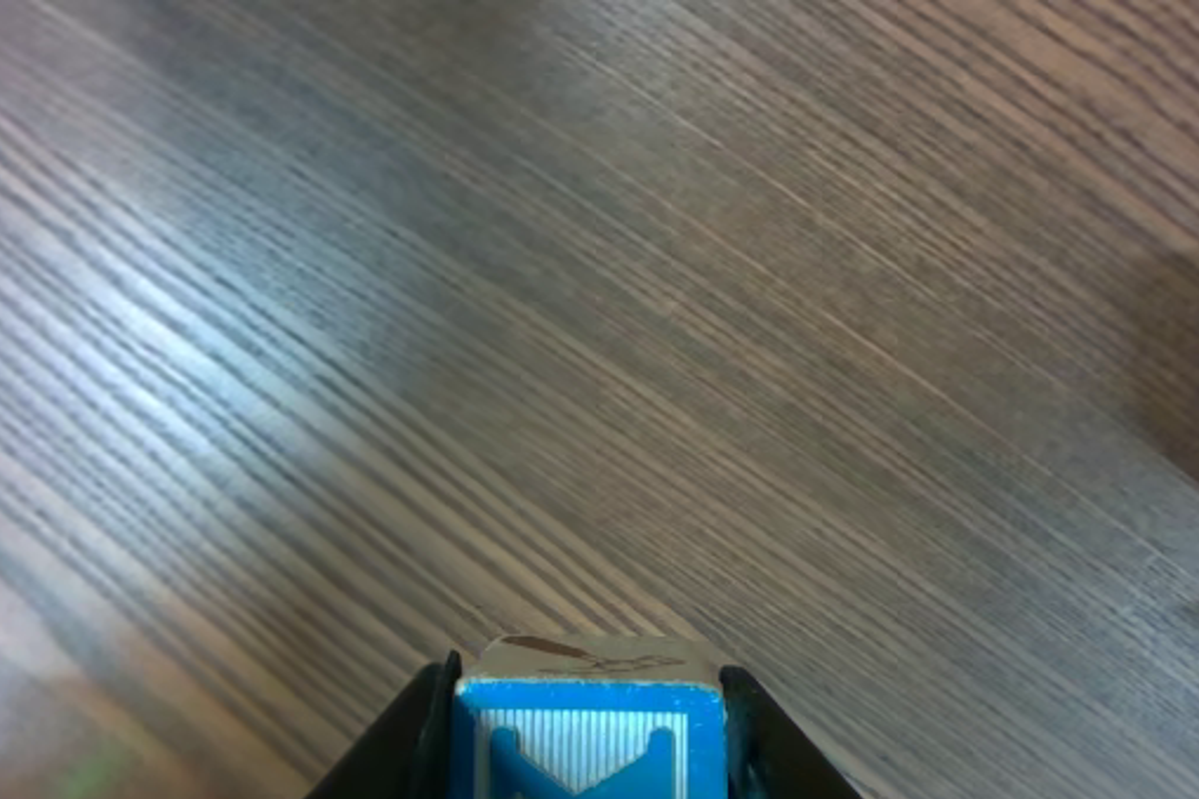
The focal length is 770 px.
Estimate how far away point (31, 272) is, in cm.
18.9
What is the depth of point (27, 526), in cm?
21.3
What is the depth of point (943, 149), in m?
0.14
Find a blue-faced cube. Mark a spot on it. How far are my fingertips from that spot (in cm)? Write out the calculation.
Where the fingertips would meet: pixel (587, 703), depth ≈ 9.5 cm
Blue-faced cube: pixel (587, 741), depth ≈ 7.7 cm
Ahead = object depth − fingertip depth = 7.7 − 9.5 = -1.8 cm
Right of the fingertips ≈ 0.0 cm
Down from the fingertips ≈ -0.2 cm
Total distance = √(ahead² + right² + down²) = √((-1.8)² + 0.0² + (-0.2)²) = 1.8 cm
